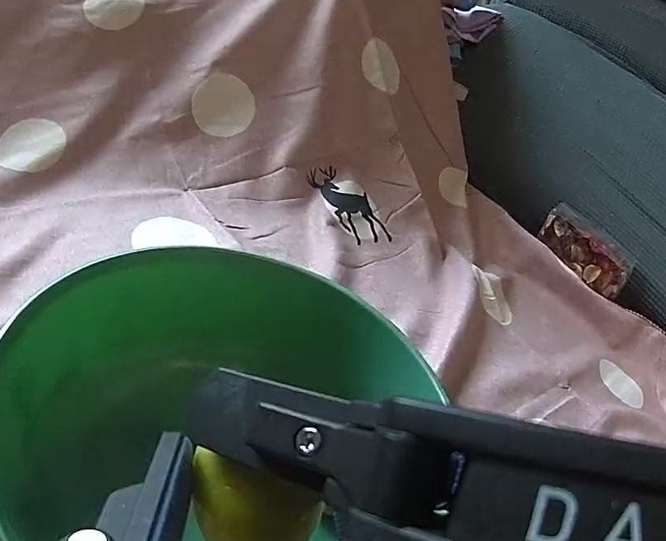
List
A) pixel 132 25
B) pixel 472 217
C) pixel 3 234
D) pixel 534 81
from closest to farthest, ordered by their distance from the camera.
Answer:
1. pixel 3 234
2. pixel 132 25
3. pixel 472 217
4. pixel 534 81

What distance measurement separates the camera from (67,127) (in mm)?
420

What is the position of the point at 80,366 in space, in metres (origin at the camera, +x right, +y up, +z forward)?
(-0.130, -0.048, 0.234)

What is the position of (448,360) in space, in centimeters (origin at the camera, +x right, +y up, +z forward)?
(8.7, -6.5, 36.6)

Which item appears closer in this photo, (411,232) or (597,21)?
(411,232)

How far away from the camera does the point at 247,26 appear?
0.51 m

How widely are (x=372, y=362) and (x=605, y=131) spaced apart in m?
0.57

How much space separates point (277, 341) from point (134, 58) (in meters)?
0.37

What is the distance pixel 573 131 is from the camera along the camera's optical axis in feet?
2.08

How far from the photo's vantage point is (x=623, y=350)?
0.53 m

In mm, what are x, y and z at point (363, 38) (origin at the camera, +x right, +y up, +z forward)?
(41, 267, 537)

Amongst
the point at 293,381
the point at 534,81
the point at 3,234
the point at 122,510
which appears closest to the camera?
the point at 122,510

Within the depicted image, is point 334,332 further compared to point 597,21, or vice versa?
point 597,21

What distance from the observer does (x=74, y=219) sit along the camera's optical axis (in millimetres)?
370

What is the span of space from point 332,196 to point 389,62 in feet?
0.62

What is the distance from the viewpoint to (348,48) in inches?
20.94

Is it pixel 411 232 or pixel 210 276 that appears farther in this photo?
pixel 411 232

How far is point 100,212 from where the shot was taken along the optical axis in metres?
0.39

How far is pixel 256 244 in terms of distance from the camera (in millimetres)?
426

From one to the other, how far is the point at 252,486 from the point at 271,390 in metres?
0.02

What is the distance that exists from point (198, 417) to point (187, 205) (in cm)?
36.0

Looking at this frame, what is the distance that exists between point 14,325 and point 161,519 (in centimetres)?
14.3

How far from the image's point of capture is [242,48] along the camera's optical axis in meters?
0.51
